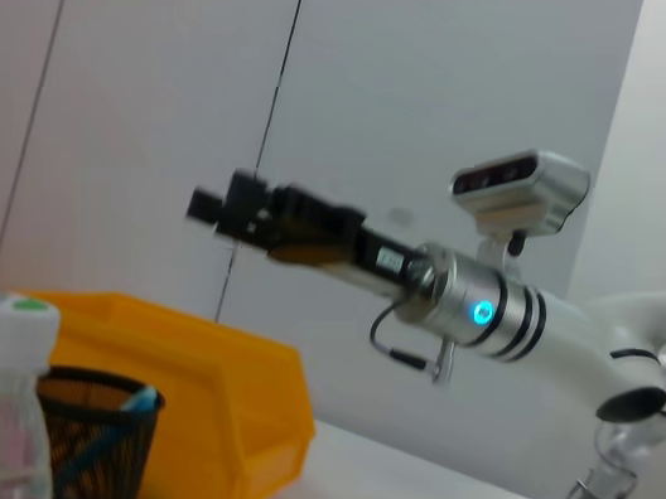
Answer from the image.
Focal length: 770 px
Question: Give the 3D distance separating the spot at pixel (100, 233) and the spot at pixel (573, 250).
Answer: roughly 0.511 metres

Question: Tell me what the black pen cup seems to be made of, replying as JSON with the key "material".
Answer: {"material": "metal mesh"}

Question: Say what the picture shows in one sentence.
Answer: A white and silver robot arm with a black gripper and a mounted camera reaches over a white surface near a yellow-orange bin, a black mesh cup and a clear bottle.

Question: How far is the holder located at (99, 455) from the spot at pixel (622, 435)?
Answer: roughly 1.722 metres

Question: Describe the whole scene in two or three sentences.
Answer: A robot arm comes in from the right, with a black gripper at its end, a camera mounted on top and a glowing blue ring on its side. On the left are a yellow-orange plastic bin, a black mesh cup with something blue in it, and a clear bottle with a white cap. Behind them are plain pale panels with thin dark seams, and the image is slightly blurry.

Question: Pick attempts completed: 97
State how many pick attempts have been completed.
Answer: 97 pick attempts have been completed.

